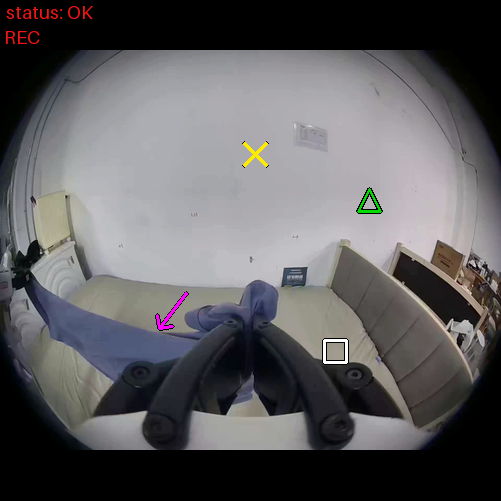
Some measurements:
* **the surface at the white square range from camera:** 46.4 cm
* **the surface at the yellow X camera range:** 69.8 cm
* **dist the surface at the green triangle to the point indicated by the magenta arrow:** 153.1 cm
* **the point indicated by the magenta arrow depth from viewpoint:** 56.4 cm
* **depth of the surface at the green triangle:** 81.7 cm
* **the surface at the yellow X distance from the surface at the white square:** 103.3 cm
